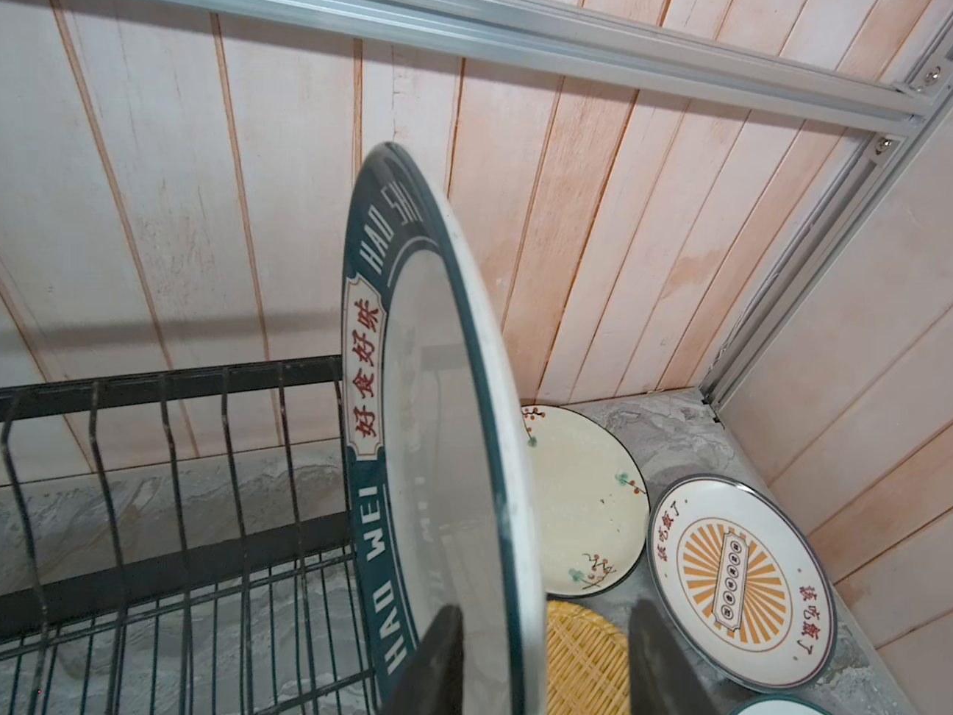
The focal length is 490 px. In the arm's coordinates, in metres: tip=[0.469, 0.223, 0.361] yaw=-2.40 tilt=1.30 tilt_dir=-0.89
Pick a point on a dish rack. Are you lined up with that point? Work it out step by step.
Dish rack: pixel (170, 673)
Spot straight below the gripper: below the picture
Gap right in the picture ≈ -0.189 m
Gap up in the picture ≈ 0.075 m
Picture right, in the arm's axes = (cos(yaw), sin(yaw)) = (cos(-2.40), sin(-2.40)) = (-0.737, -0.675)
Picture up, in the arm's axes = (-sin(yaw), cos(yaw)) = (0.675, -0.737)
Move = gap right × picture right + gap up × picture up = -0.189 × (-0.737, -0.675) + 0.075 × (0.675, -0.737) = (0.190, 0.072) m
Target = tip + move = (0.469, 0.223) + (0.190, 0.072) = (0.659, 0.295) m
Length of the move = √(0.190² + 0.072²) = 0.203 m
Lined up (within 0.02 m)? 0.203 ≥ 0.02, so no
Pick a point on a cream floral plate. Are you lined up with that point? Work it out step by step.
Cream floral plate: pixel (591, 495)
Spot straight below the gripper: below the picture
Gap right in the picture ≈ 0.131 m
Gap up in the picture ≈ 0.254 m
Picture right, in the arm's axes = (cos(yaw), sin(yaw)) = (cos(-2.40), sin(-2.40)) = (-0.737, -0.675)
Picture up, in the arm's axes = (-sin(yaw), cos(yaw)) = (0.675, -0.737)
Move = gap right × picture right + gap up × picture up = 0.131 × (-0.737, -0.675) + 0.254 × (0.675, -0.737) = (0.075, -0.276) m
Target = tip + move = (0.469, 0.223) + (0.075, -0.276) = (0.544, -0.053) m
Length of the move = √(0.075² + (-0.276)²) = 0.286 m
Lined up (within 0.02 m)? 0.286 ≥ 0.02, so no
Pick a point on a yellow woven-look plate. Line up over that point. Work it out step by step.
Yellow woven-look plate: pixel (587, 648)
Spot straight below the gripper: below the picture
Gap right in the picture ≈ 0.115 m
Gap up in the picture ≈ 0.110 m
Picture right, in the arm's axes = (cos(yaw), sin(yaw)) = (cos(-2.40), sin(-2.40)) = (-0.737, -0.675)
Picture up, in the arm's axes = (-sin(yaw), cos(yaw)) = (0.675, -0.737)
Move = gap right × picture right + gap up × picture up = 0.115 × (-0.737, -0.675) + 0.110 × (0.675, -0.737) = (-0.011, -0.159) m
Target = tip + move = (0.469, 0.223) + (-0.011, -0.159) = (0.458, 0.064) m
Length of the move = √((-0.011)² + (-0.159)²) = 0.159 m
Lined up before moving (within 0.02 m)? 0.159 ≥ 0.02, so no
